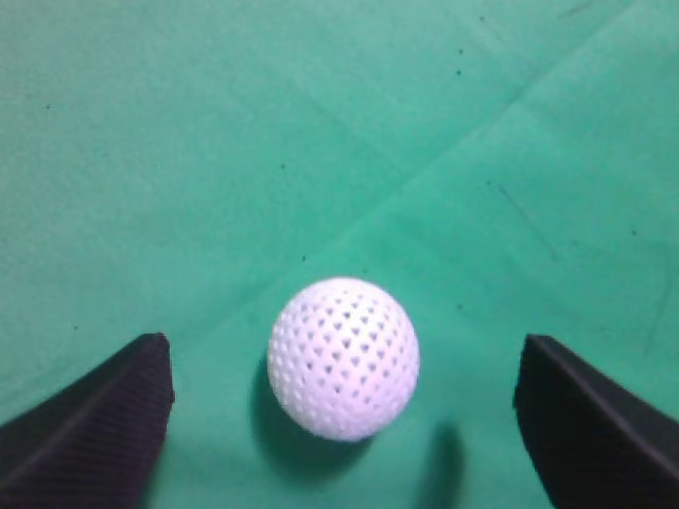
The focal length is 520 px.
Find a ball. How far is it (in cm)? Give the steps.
Pixel: (343, 357)
Edge pixels: (287, 303), (398, 414)
Size in the image = √((398 - 287)² + (414 - 303)²) = 157 px
True size ≈ 3.9 cm
Distance from the camera = focal length × true size / size in the image = 520 × 3.9 / 157 = 12.9 cm
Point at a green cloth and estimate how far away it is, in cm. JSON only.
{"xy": [210, 156], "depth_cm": 16.0}
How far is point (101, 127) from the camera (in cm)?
15.8
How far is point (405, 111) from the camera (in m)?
0.166
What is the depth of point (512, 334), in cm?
17.0
